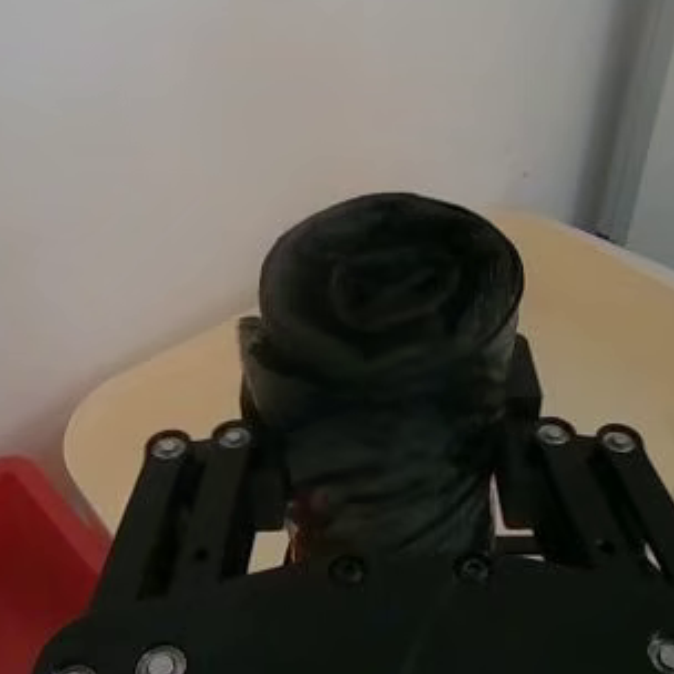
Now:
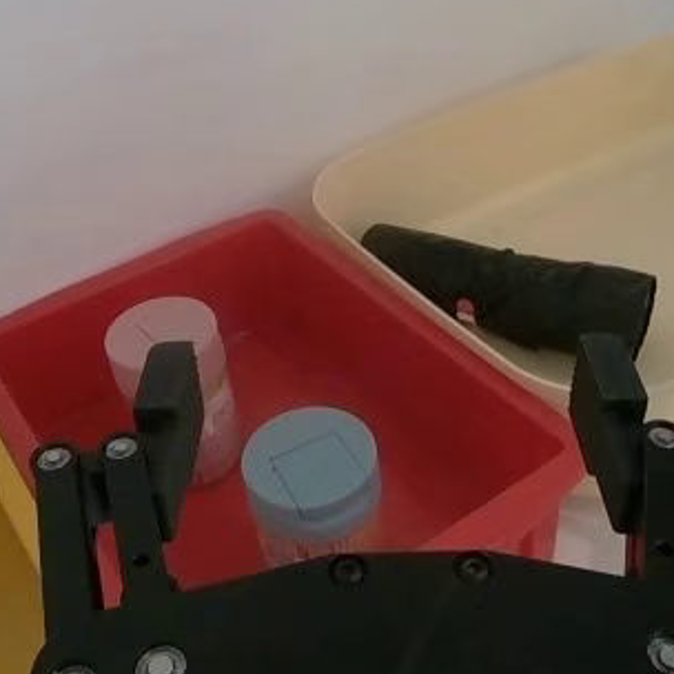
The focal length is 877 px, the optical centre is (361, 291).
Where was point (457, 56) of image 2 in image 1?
[244, 250]
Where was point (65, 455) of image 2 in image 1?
on the gripper
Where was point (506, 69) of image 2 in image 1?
hidden
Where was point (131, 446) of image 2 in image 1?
on the gripper
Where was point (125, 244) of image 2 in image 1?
out of view
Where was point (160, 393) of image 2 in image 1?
on the gripper
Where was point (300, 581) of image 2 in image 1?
on the gripper
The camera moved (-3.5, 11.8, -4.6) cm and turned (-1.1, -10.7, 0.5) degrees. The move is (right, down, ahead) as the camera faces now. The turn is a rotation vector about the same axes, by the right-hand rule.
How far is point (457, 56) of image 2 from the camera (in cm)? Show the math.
Match in image 1: (244, 250)
Lens distortion: small
Corrected for the turn = (244, 250) rotated by (1.1, 10.7, -0.5) degrees = (408, 234)
Shift in y = 234 - 56 = 178 px
Pixels from centre = 234 - 291 = -57 px
Depth = (focal length * move down - pixels from centre * move ahead) / shift = (877 * 11.8 - (-57) * (-4.6)) / 178 = (10348.6 - 262.2) / 178 = 10086.4 / 178 = 56.7 cm
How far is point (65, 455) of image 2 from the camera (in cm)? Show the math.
Match in image 1: it moves with the camera, so can't triangulate
Depth by eye: about 14.8 cm
